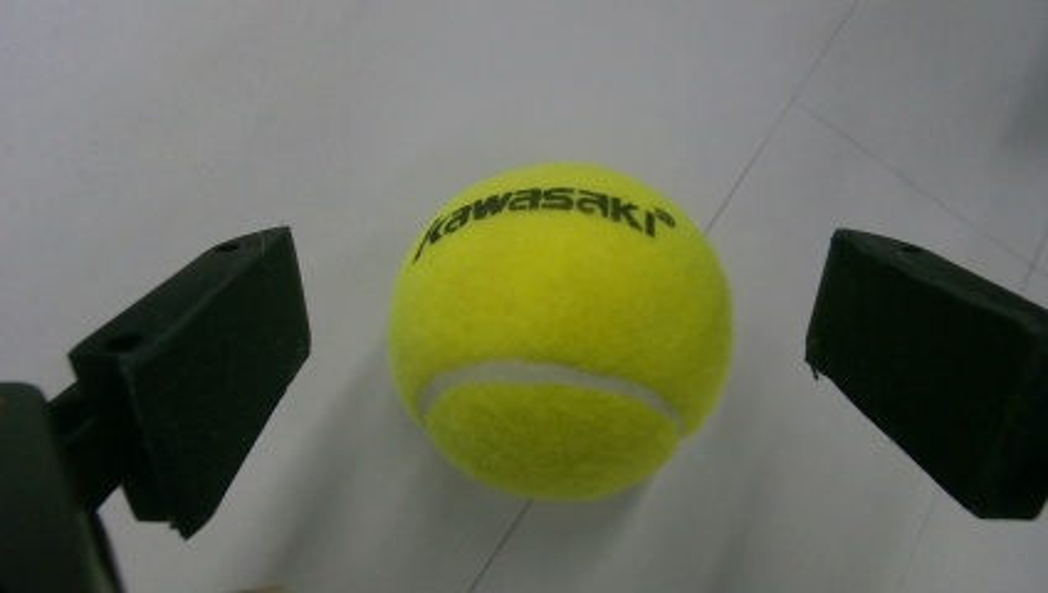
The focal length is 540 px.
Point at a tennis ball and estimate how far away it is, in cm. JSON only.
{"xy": [562, 319], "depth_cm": 7.7}
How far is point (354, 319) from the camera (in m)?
0.135
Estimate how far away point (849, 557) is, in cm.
13.8
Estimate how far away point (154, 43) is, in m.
0.147
